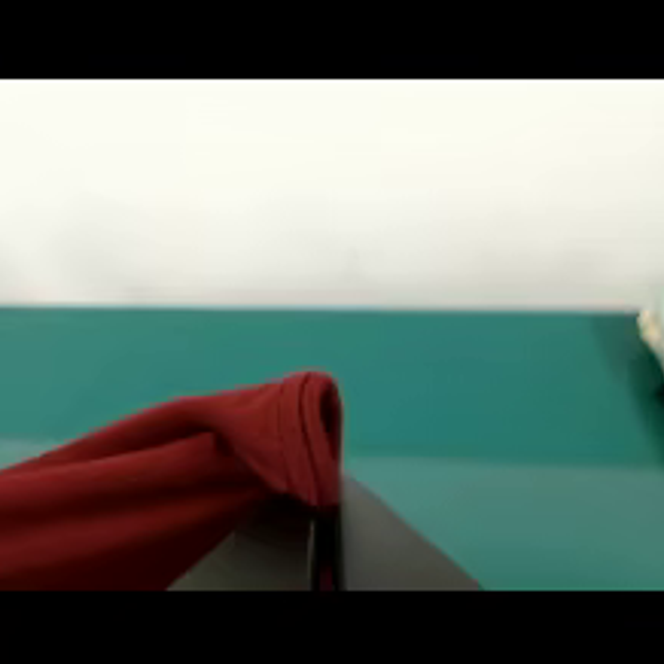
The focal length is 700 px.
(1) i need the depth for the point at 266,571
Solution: about 10.6 centimetres
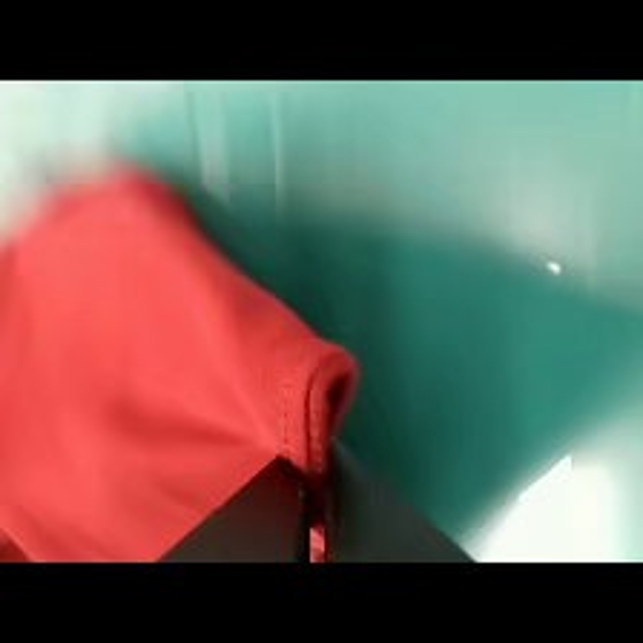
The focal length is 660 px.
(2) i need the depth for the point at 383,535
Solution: about 11.1 centimetres
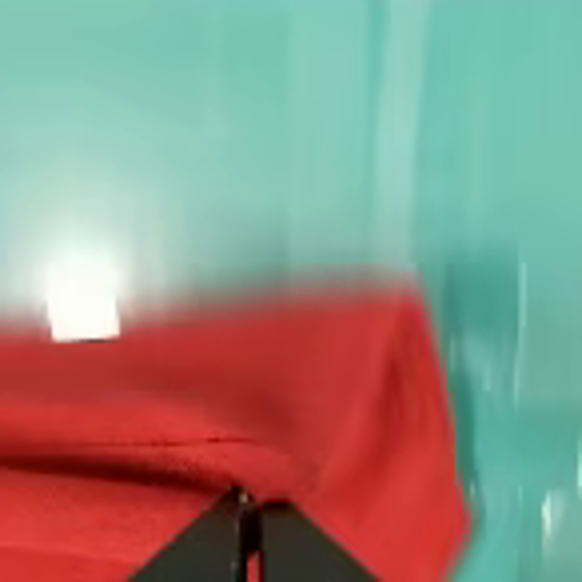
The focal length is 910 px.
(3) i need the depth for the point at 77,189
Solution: about 27.5 centimetres
